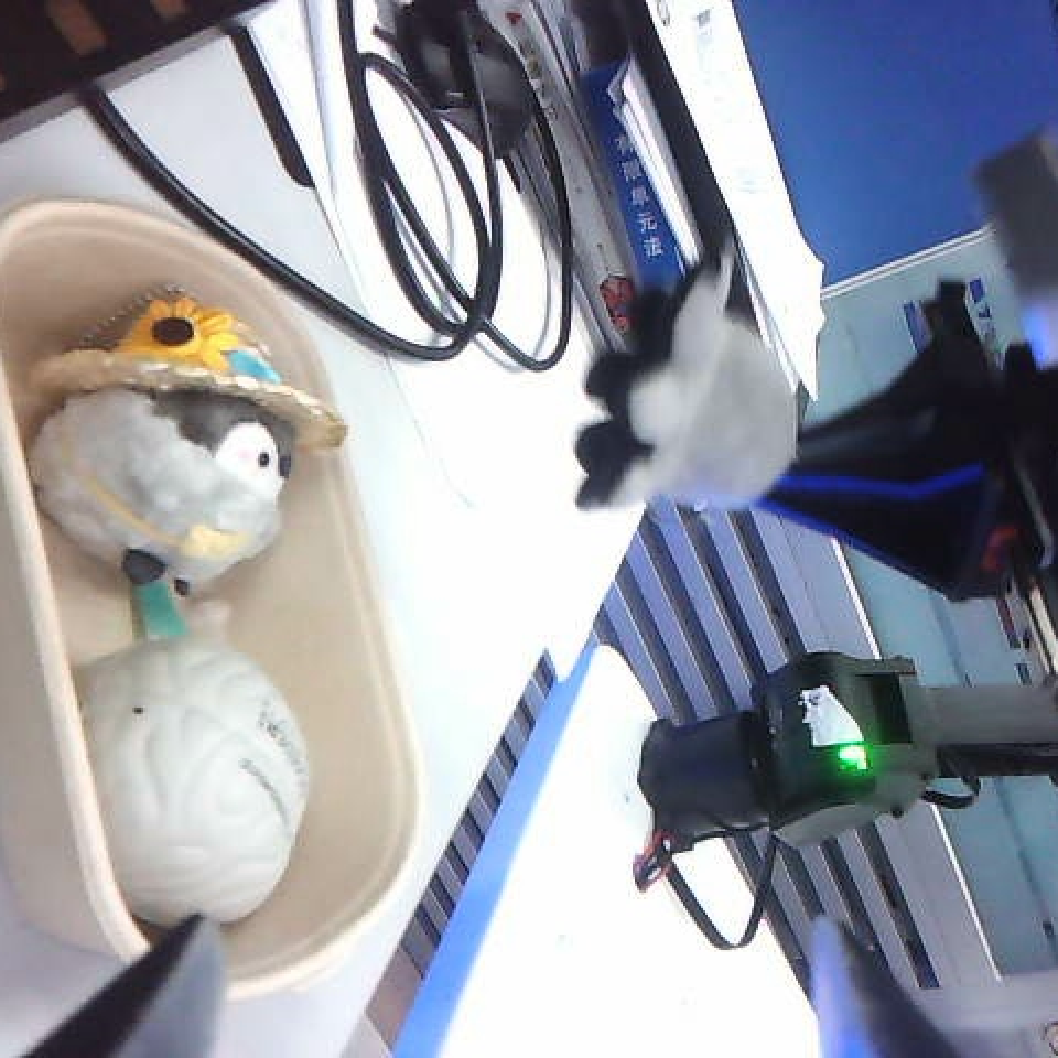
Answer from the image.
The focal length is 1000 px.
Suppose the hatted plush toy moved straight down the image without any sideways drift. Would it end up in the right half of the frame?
no
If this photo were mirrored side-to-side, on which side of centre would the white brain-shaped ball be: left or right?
right
